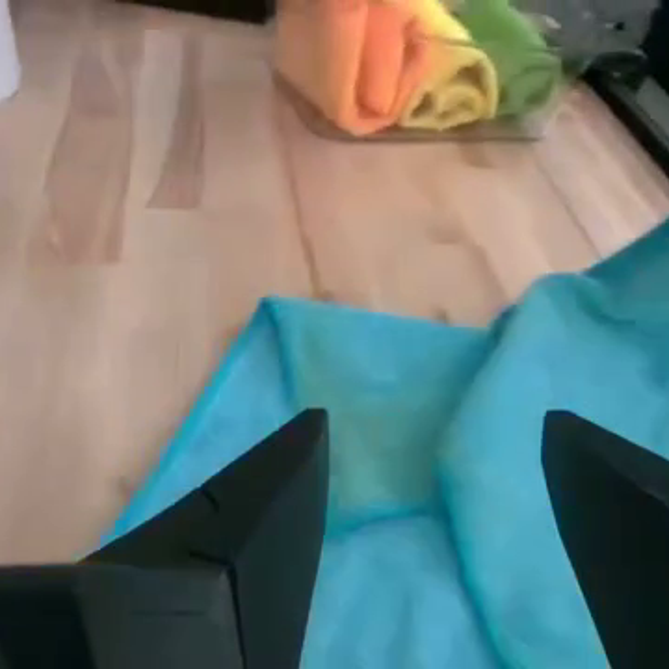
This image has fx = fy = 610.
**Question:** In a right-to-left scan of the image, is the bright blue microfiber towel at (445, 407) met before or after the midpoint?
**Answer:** Before.

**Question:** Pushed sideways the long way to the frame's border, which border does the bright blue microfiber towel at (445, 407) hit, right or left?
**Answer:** Left.

